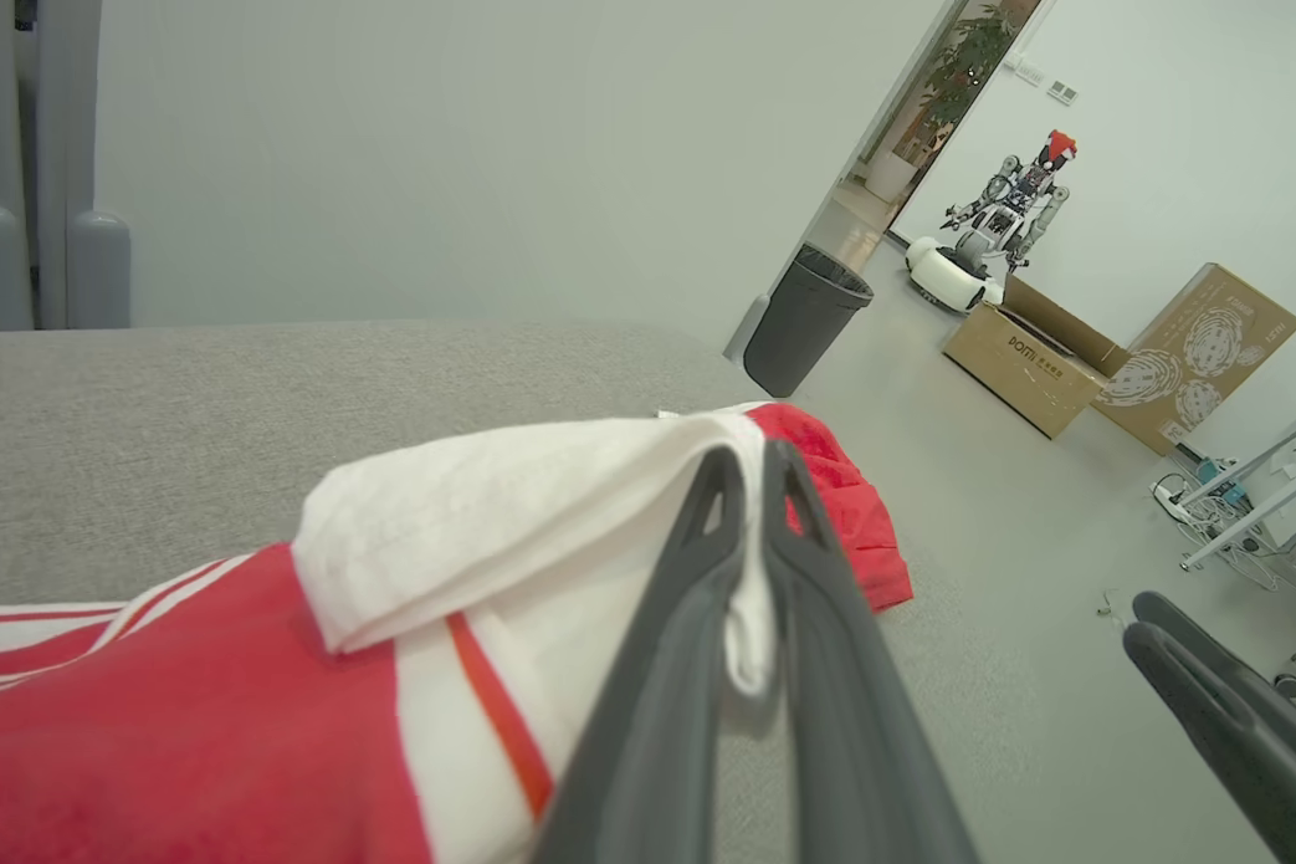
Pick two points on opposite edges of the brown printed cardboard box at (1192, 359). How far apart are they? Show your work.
True span ≈ 51.1 cm
Opposite edges: (1153, 322), (1229, 393)
Span in pixels = sqrt((1229 - 1153)^2 + (393 - 322)^2) = 104 px
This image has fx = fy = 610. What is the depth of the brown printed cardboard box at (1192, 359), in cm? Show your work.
Depth = focal length * true span / span in pixels = 610 * 51.1 / 104 = 299.7 cm
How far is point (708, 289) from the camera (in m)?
1.12
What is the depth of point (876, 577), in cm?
36.5
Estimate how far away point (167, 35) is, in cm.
45.3
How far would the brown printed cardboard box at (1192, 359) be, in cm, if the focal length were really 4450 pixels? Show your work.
Depth = focal length * true span / span in pixels = 4450 * 51.1 / 104 = 2186.5 cm
